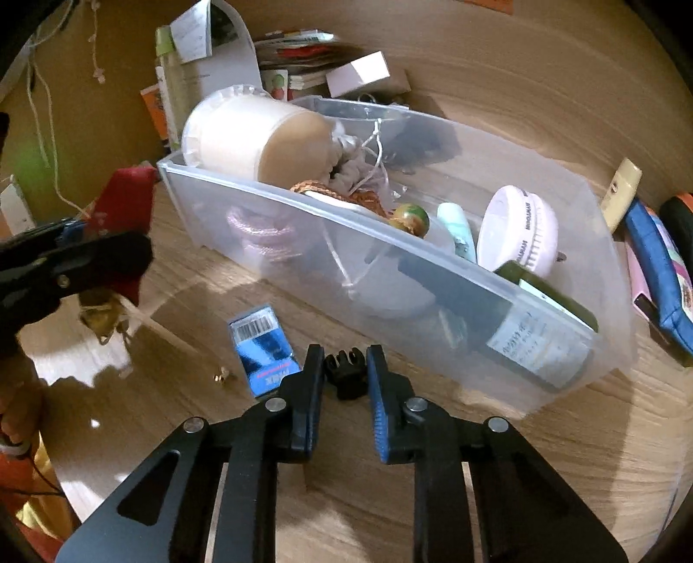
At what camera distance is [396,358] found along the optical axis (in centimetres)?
13.1

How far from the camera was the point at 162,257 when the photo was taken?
18.4cm

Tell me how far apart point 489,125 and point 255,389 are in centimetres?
34.5

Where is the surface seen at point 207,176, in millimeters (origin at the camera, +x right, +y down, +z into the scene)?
(-65, -54, 109)

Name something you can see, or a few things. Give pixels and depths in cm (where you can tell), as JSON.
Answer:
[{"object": "black clip", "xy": [346, 375], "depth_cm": 11.2}, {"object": "blue card", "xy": [263, 351], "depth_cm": 12.9}, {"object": "clear plastic bin", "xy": [433, 263]}]

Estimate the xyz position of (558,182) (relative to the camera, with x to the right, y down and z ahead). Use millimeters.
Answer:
(161, -78, 139)

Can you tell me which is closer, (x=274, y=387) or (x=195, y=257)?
(x=274, y=387)

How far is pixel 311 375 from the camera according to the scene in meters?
0.092

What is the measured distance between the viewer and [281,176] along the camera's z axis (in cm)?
11.2

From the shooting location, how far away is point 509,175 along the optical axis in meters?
0.164

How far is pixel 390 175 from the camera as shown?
0.234 m

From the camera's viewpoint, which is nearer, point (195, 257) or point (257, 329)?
point (257, 329)

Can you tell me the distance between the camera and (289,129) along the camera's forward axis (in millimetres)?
101

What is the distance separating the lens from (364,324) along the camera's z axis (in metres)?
0.132

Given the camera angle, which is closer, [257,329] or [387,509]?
[387,509]

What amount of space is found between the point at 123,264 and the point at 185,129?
0.287 feet

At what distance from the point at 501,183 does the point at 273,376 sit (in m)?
0.210

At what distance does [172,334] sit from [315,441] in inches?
4.75
